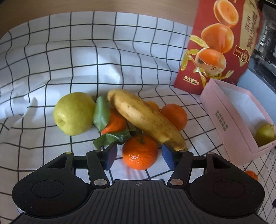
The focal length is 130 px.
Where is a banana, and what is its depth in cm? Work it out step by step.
Location: (146, 120)
Edge pixels: (141, 130), (156, 109)
Apparent size = sqrt((156 - 141)**2 + (130 - 109)**2) = 26 px
Physical size ~ 3.1 cm
Distance = focal length * physical size / apparent size = 130 * 3.1 / 26 = 15.5 cm
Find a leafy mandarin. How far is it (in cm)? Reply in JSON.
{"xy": [114, 124], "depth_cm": 16.6}
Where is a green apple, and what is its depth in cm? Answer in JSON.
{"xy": [74, 113], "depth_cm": 14.7}
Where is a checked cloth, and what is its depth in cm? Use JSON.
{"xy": [68, 57], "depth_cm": 19.0}
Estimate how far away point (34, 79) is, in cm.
17.6
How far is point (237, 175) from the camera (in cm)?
5.5
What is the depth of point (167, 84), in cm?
31.4
